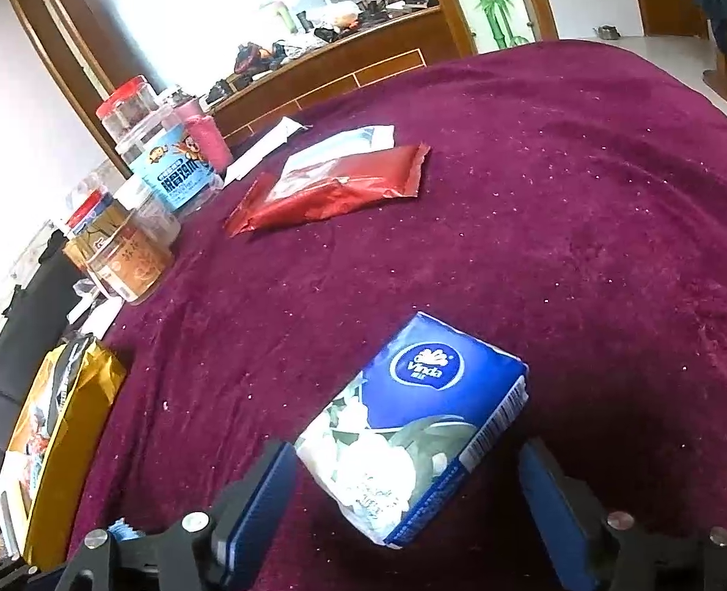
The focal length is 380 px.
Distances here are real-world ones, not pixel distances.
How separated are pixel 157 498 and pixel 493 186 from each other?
0.28 m

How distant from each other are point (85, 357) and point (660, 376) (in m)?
0.39

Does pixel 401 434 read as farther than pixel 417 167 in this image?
No

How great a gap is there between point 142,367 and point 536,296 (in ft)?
1.00

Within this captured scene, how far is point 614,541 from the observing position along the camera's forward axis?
0.171 ft

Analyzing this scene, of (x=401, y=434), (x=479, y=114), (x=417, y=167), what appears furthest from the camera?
(x=479, y=114)

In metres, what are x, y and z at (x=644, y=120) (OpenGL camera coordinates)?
(0.210, 0.148, -0.209)

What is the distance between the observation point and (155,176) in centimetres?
44.6

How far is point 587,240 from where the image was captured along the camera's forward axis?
162 mm

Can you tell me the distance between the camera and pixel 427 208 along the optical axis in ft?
0.79

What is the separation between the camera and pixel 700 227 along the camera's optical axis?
5.16 inches

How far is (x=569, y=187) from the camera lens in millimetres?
194

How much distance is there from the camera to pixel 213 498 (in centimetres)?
15.7

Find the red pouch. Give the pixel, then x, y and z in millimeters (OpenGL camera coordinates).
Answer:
(337, 190), at (-20, 79, -274)

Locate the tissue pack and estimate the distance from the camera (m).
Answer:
[416,422], 0.109 m

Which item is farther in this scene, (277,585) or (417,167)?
(417,167)

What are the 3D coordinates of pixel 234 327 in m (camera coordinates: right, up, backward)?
(-0.088, -0.020, -0.247)

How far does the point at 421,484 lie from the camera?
9.5 cm

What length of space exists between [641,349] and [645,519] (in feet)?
0.21
